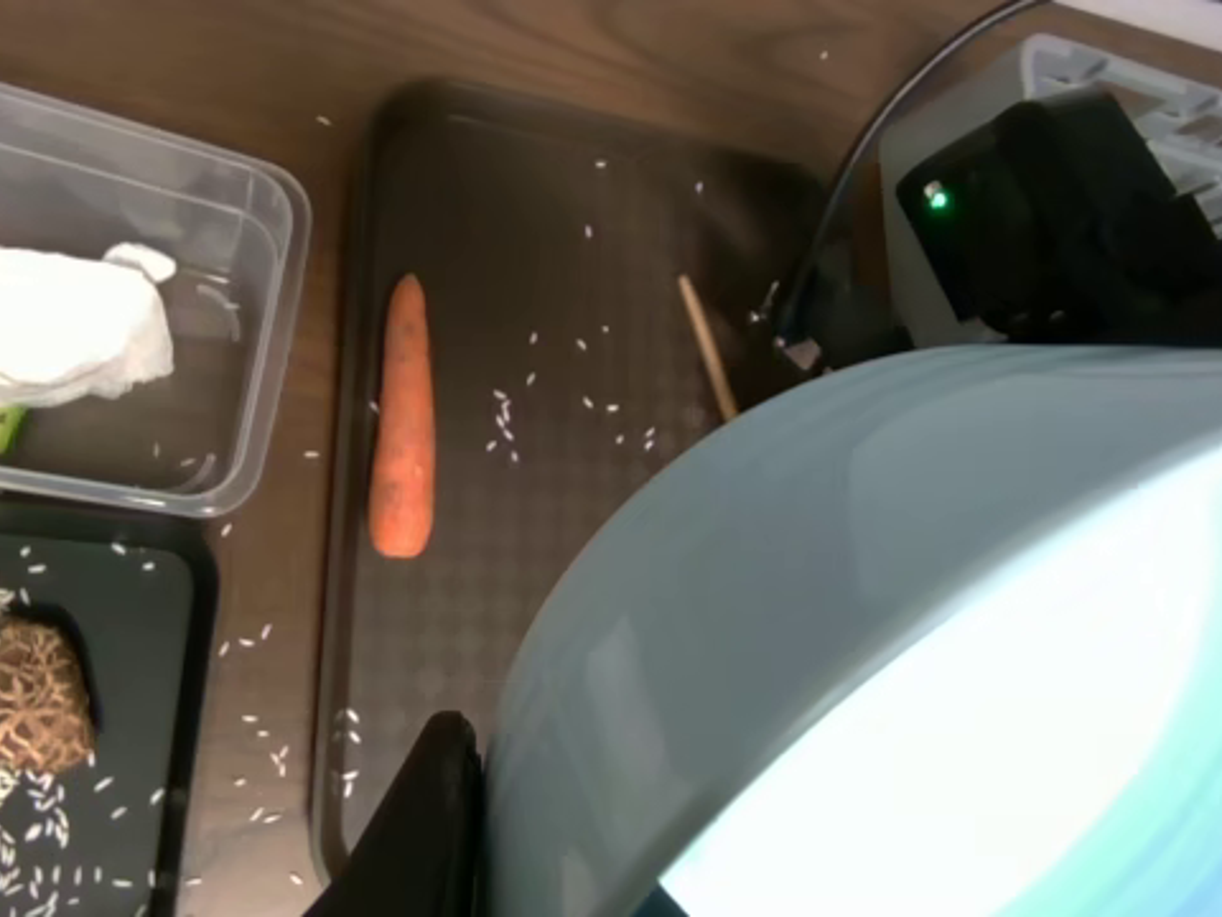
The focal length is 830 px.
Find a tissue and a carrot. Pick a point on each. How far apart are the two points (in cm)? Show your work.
Tissue: pixel (29, 332), depth ≈ 32.8 cm
Carrot: pixel (403, 452), depth ≈ 37.1 cm
Gap in the image plane ≈ 15.3 cm
Depth gap = 37.1 − 32.8 = 4.3 cm
Total distance = √(gap in the image plane² + depth gap²) = √(15.3² + 4.3²) = 15.9 cm
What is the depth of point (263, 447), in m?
0.289
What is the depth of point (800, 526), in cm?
6.8
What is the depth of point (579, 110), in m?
0.464
